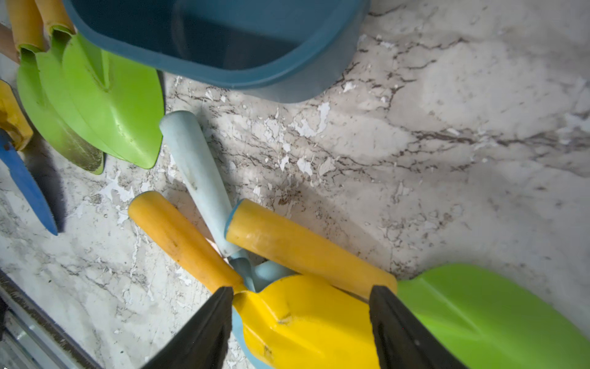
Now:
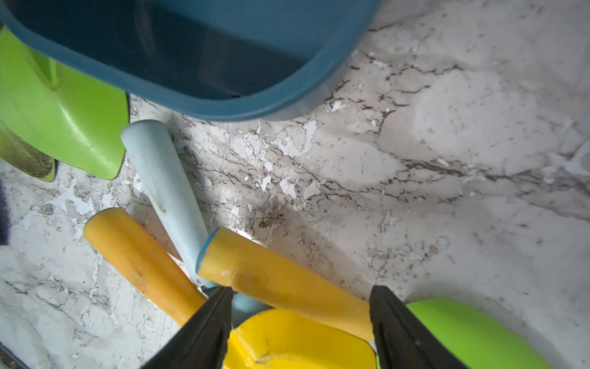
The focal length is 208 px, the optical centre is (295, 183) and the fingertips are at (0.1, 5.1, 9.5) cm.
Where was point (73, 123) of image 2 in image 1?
[120, 119]
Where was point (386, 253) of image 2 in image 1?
[401, 223]
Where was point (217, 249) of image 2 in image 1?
[242, 215]
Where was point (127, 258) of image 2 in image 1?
[164, 231]
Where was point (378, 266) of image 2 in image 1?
[393, 236]
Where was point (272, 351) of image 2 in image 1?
[293, 312]
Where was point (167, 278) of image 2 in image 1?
[198, 249]
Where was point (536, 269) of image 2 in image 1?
[558, 232]
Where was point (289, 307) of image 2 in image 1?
[307, 271]
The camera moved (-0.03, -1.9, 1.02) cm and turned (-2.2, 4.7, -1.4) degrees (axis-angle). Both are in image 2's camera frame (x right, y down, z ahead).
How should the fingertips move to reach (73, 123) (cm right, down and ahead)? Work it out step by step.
In image 1: (120, 119)
Lens distortion: small
With the camera's turn undone = (120, 119) rotated by (2.2, -4.7, 1.4) degrees = (88, 100)
Parallax in y = 100 − 123 = -23 px
Pixels from centre = 100 − 183 = -83 px
Depth = (focal length × move down − pixels from centre × move ahead) / parallax = (208 × (-1.9) − (-83) × 1.02) / (-23) = (-395.2 − (-84.66)) / (-23) = -310.54 / (-23) = 13.5 cm
Right of the camera ≈ -14.5 cm
Down from the camera ≈ -3.7 cm
From the fingertips = (right, down, depth) − fingertips = (-14.5, -3.7, 13.5) − (0.1, 5.1, 9.5) = (-14.6, -8.8, 4.0) cm
Between the fingers? no
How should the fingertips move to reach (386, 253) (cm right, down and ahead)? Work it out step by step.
In image 1: (401, 223)
Lens distortion: small
With the camera's turn undone = (401, 223) rotated by (2.2, -4.7, 1.4) degrees = (379, 216)
Parallax in y = 216 − 253 = -37 px
Pixels from centre = 216 − 183 = 33 px
Depth = (focal length × move down − pixels from centre × move ahead) / parallax = (208 × (-1.9) − 33 × 1.02) / (-37) = (-395.2 − 33.66) / (-37) = -428.86 / (-37) = 11.6 cm
Right of the camera ≈ 5.1 cm
Down from the camera ≈ 3.7 cm
From the fingertips = (right, down, depth) − fingertips = (5.1, 3.7, 11.6) − (0.1, 5.1, 9.5) = (5.0, -1.4, 2.1) cm
Between the fingers? no
